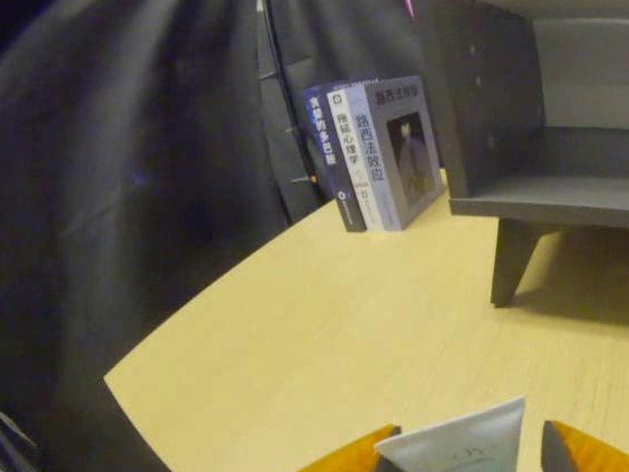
Question: What's the z-distance of the spot at pixel 593,368 from the camera?
Answer: 18.9 cm

Question: What's the z-distance of the spot at pixel 361,115 from the camera?
Answer: 46.5 cm

Question: Depth-wise, the spot at pixel 518,343 or the wooden table at 375,332: which comes first?
Answer: the spot at pixel 518,343

Question: What's the camera depth reading for the spot at pixel 510,121?
Answer: 30.8 cm

Question: How much further from the camera does the spot at pixel 339,324 appear to be than the spot at pixel 601,397?
Answer: 20.3 cm

Question: Tell me how far it is between the spot at pixel 361,115 and the wooden table at 375,332.
Answer: 31.3 cm

